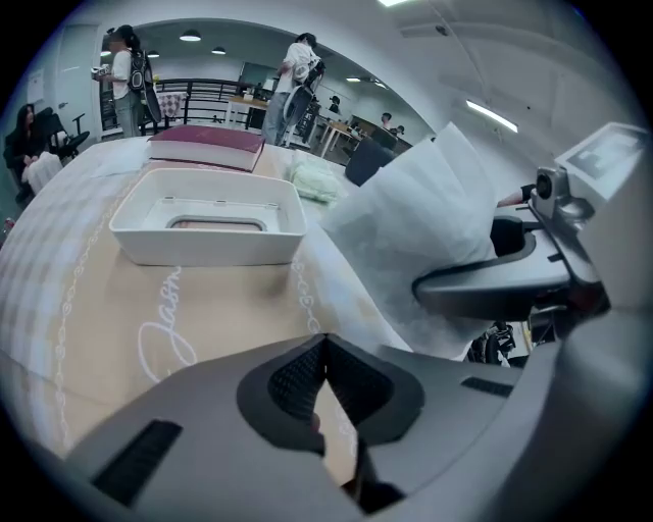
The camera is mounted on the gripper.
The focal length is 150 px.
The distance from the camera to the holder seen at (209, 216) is 0.187 m.
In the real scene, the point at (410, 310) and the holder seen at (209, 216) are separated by 0.272 m, point to point.
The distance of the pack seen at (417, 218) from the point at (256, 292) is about 0.173 m.
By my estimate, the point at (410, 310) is 0.121 m from the camera.
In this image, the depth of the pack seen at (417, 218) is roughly 0.092 m.
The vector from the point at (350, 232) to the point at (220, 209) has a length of 0.208 m.
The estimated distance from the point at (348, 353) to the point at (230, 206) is 0.252 m.
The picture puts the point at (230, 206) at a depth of 0.211 m.
